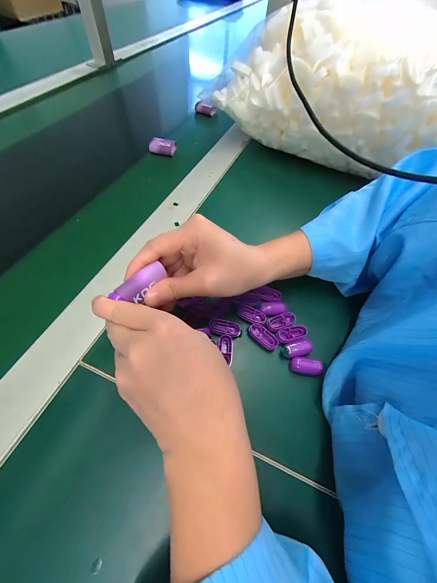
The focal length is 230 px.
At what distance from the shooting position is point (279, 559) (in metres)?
0.122

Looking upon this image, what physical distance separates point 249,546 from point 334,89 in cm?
47.1

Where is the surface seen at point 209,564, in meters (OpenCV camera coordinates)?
(-0.004, 0.131, 0.112)

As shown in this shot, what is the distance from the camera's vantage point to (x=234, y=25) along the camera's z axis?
1.064 metres

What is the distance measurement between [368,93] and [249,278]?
0.317 meters

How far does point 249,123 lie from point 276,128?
0.155 feet

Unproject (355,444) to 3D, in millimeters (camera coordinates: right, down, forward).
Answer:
(104, 116, 178)

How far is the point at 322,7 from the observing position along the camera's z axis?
0.310 m

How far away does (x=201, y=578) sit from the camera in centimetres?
11.1

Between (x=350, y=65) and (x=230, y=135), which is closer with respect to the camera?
(x=350, y=65)

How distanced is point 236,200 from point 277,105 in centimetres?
14.5

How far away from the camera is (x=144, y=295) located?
0.191 metres

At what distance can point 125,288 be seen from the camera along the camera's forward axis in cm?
18.1

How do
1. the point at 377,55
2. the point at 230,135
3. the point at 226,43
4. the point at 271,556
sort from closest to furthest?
the point at 271,556 < the point at 377,55 < the point at 230,135 < the point at 226,43

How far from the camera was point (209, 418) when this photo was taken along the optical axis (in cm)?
14.1

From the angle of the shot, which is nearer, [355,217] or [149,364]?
[149,364]

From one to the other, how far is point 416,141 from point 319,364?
1.088ft

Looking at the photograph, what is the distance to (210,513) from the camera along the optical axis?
0.121 meters

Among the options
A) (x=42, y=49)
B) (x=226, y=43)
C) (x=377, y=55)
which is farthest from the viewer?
(x=226, y=43)

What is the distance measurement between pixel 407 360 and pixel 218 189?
0.340m

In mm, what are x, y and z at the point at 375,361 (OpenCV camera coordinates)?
(130, 58, 195)

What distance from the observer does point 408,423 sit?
0.144 meters

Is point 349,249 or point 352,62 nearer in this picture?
point 349,249
